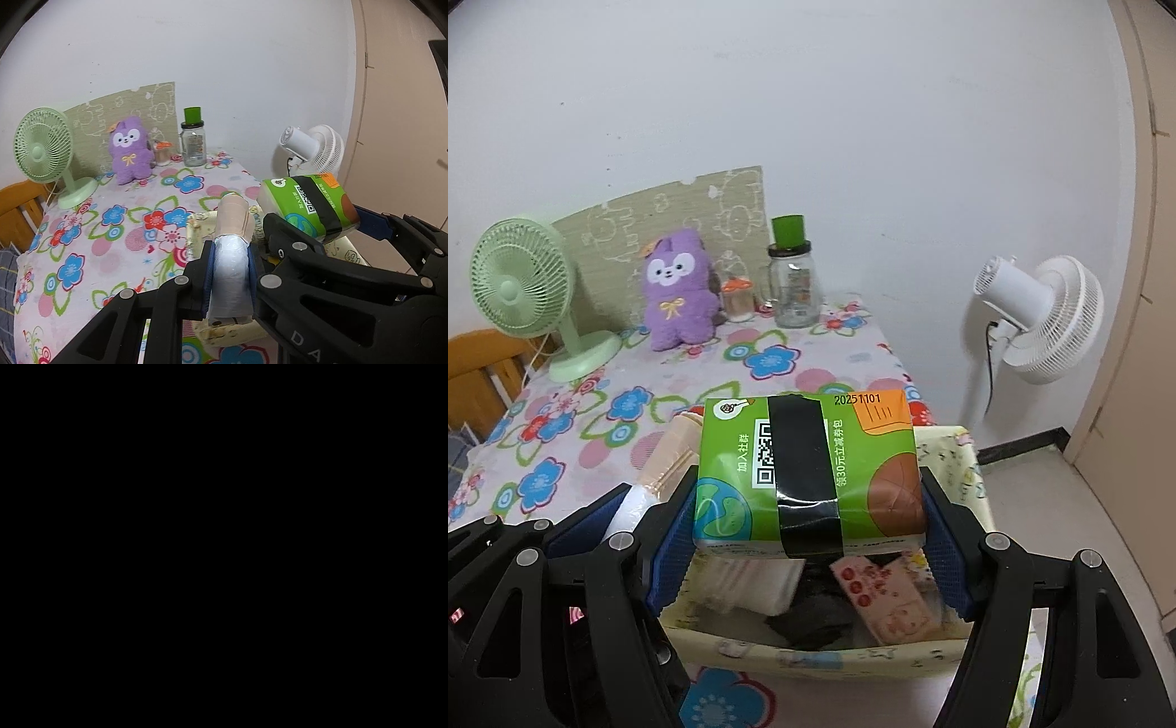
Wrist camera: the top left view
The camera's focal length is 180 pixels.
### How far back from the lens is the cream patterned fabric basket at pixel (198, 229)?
9.1 in

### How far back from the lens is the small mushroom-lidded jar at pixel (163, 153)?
22.9 in

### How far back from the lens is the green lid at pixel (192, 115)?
20.2 in

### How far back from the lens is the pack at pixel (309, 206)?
4.4 in

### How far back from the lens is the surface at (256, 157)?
33.3 in

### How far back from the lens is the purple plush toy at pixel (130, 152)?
19.5 in

